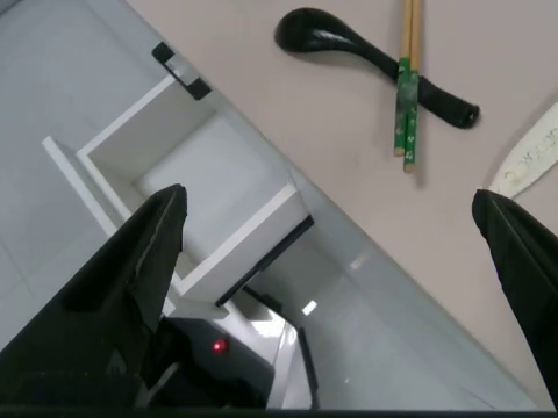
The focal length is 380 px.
distance camera to the spoon seen at column 370, row 47: 0.30m
depth at the surface at column 334, row 340: 1.01m
range delta the surface at column 106, row 33 minus the surface at column 472, row 24: 1.18m
the surface at column 272, row 377 or the surface at column 448, row 72 in front: The surface at column 448, row 72
closer one (the surface at column 369, row 150, the surface at column 217, row 269): The surface at column 369, row 150
